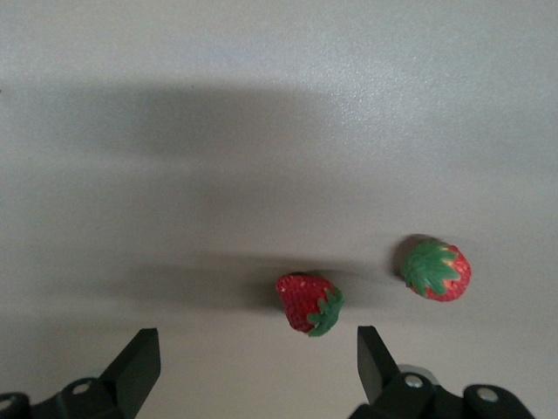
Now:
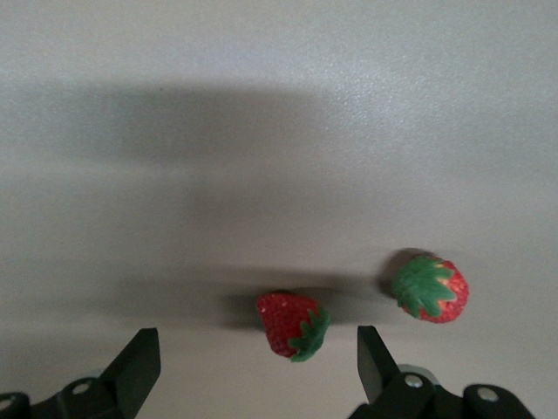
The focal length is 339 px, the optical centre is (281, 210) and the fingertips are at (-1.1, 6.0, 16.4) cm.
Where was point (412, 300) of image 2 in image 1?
[420, 280]
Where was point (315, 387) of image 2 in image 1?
[328, 361]
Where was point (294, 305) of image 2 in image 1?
[311, 284]
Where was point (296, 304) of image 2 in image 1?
[314, 284]
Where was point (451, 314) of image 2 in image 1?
[455, 293]
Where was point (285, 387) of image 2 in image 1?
[300, 361]
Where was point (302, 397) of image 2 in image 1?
[316, 371]
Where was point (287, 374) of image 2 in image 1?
[302, 349]
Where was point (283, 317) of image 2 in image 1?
[302, 295]
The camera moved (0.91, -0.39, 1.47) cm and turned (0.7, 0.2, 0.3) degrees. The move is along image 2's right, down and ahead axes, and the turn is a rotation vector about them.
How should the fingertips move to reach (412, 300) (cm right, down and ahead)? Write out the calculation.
In image 1: (420, 280)
Lens distortion: small
Without the rotation = (420, 280) rotated by (-0.7, -0.2, -0.3) degrees = (419, 283)
Disparity in y = 283 - 300 = -17 px
Pixels from centre = 283 - 210 = 73 px
Depth = (focal length * move down - pixels from centre * move ahead) / disparity = (339 * (-0.39) - 73 * 1.47) / (-17) = (-132.21 - 107.31) / (-17) = -239.52 / (-17) = 14.1 cm
Right of the camera = (x - centre x) * depth / focal length = (412 - 281) * 14.1 / 339 = 5.4 cm
Down from the camera = (y - centre y) * depth / focal length = (300 - 210) * 14.1 / 339 = 3.7 cm
From the fingertips = (right, down, depth) - fingertips = (5.4, 3.7, 14.1) - (-1.1, 6.0, 16.4) = (6.5, -2.3, -2.3) cm
Between the fingers? no
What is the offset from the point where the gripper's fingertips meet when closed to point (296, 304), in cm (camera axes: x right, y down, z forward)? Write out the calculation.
In image 1: (314, 284)
Lens distortion: small
Without the rotation = (314, 284) rotated by (-0.7, -0.2, -0.3) degrees = (313, 288)
Disparity in x = 313 - 296 = 17 px
Pixels from centre = 313 - 281 = 32 px
Depth = (focal length * move right - pixels from centre * move ahead) / disparity = (339 * 0.91 - 32 * 1.47) / 17 = (308.49 - 47.04) / 17 = 261.45 / 17 = 15.4 cm
Right of the camera = (x - centre x) * depth / focal length = (296 - 281) * 15.4 / 339 = 0.7 cm
Down from the camera = (y - centre y) * depth / focal length = (304 - 210) * 15.4 / 339 = 4.3 cm
From the fingertips = (right, down, depth) - fingertips = (0.7, 4.3, 15.4) - (-1.1, 6.0, 16.4) = (1.8, -1.7, -1.0) cm
Between the fingers? maybe
